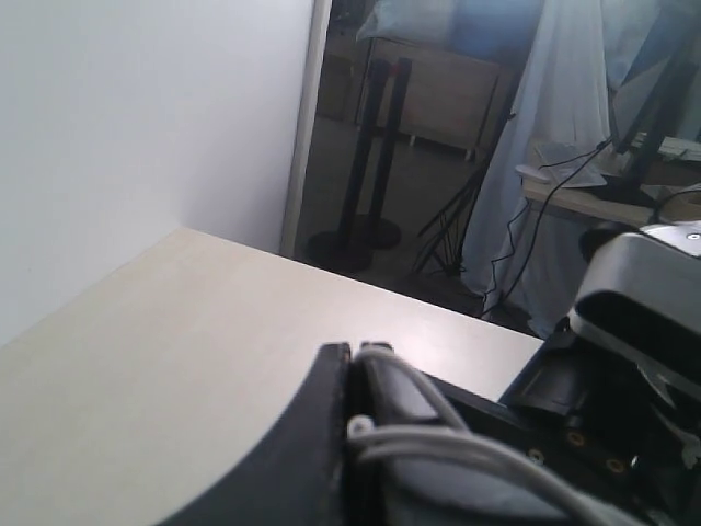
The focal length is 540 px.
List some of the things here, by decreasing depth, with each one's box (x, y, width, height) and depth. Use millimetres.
- wooden cabinet: [371, 39, 142, 111], 3744 mm
- black stanchion post: [357, 58, 55, 191], 2779 mm
- black stanchion post: [307, 59, 83, 214], 2487 mm
- black tripod: [413, 76, 107, 200], 2457 mm
- white curtain: [462, 0, 148, 336], 2047 mm
- wooden desk: [522, 179, 130, 48], 1576 mm
- wooden desk: [0, 229, 540, 297], 608 mm

